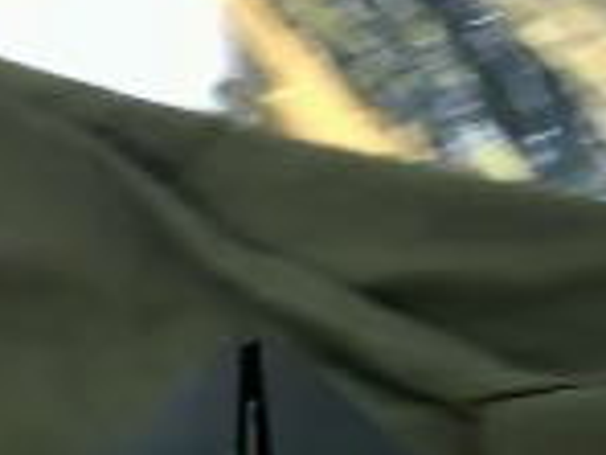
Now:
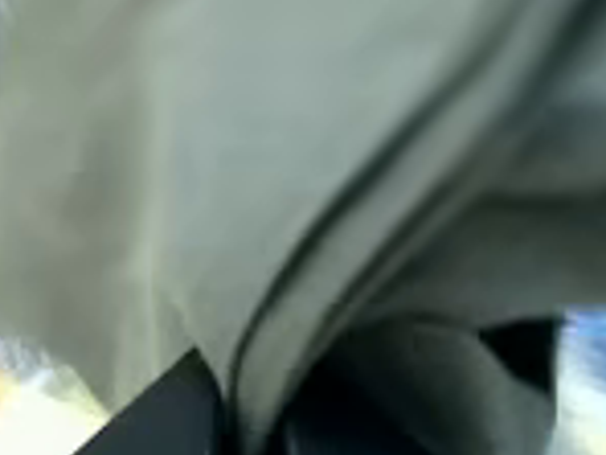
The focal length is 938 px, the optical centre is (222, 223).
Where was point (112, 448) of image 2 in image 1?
on the gripper
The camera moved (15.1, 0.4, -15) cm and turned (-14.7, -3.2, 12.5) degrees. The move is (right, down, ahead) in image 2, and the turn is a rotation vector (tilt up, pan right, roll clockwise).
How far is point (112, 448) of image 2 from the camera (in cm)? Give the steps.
Same point in image 1: it moves with the camera, so can't triangulate
Estimated depth ≈ 11.7 cm
